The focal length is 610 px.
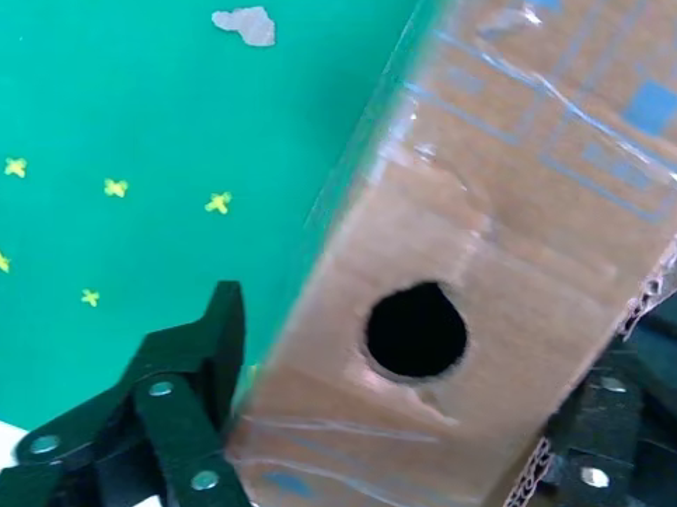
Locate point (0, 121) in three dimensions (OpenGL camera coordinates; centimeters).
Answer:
(-20.3, 8.0, -37.0)

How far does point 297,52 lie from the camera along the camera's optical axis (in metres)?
0.34

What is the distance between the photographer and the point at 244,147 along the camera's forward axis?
14.15 inches

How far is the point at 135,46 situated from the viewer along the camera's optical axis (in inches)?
13.55

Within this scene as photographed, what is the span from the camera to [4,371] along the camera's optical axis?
44.5 cm

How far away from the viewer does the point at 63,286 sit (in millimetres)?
412

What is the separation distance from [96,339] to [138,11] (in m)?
0.22

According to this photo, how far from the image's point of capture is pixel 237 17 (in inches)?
13.08

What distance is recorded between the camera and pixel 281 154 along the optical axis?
14.08 inches

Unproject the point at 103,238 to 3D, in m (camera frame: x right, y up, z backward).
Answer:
(-0.152, 0.009, -0.394)

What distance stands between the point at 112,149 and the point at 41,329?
0.15 m

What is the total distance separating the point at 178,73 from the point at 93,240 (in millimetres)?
125

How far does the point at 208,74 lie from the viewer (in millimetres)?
346

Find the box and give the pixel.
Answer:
(498, 221)

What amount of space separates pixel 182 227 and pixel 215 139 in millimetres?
61
